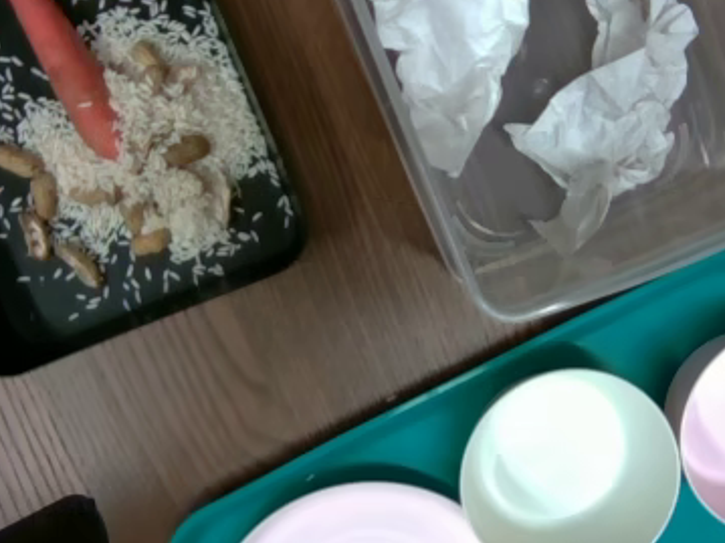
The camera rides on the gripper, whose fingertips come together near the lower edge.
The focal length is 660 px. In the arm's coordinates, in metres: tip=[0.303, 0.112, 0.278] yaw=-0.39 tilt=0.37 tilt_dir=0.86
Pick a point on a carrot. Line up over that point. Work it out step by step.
Carrot: pixel (75, 71)
Going straight down, the gripper lands at: (360, 308)
Error right in the image ≈ -0.141 m
Error up in the image ≈ 0.122 m
Image right, in the arm's axes = (cos(yaw), sin(yaw)) = (cos(-0.39), sin(-0.39)) = (0.925, -0.380)
Image up, in the arm's axes = (-sin(yaw), cos(yaw)) = (0.380, 0.925)
Move = error right × image right + error up × image up = -0.141 × (0.925, -0.380) + 0.122 × (0.380, 0.925) = (-0.084, 0.166) m
New position = tip + move = (0.303, 0.112) + (-0.084, 0.166) = (0.219, 0.278) m
Distance to move = √((-0.084)² + 0.166²) = 0.186 m
Lined up before the move (within 0.02 m)? 0.186 ≥ 0.02, so no
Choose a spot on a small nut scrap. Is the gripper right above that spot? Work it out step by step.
Small nut scrap: pixel (17, 160)
Going straight down, the gripper lands at: (360, 308)
Error right in the image ≈ -0.180 m
Error up in the image ≈ 0.080 m
Image right, in the arm's axes = (cos(yaw), sin(yaw)) = (cos(-0.39), sin(-0.39)) = (0.925, -0.380)
Image up, in the arm's axes = (-sin(yaw), cos(yaw)) = (0.380, 0.925)
Move = error right × image right + error up × image up = -0.180 × (0.925, -0.380) + 0.080 × (0.380, 0.925) = (-0.136, 0.142) m
New position = tip + move = (0.303, 0.112) + (-0.136, 0.142) = (0.167, 0.254) m
Distance to move = √((-0.136)² + 0.142²) = 0.197 m
Lined up (within 0.02 m)? 0.197 ≥ 0.02, so no
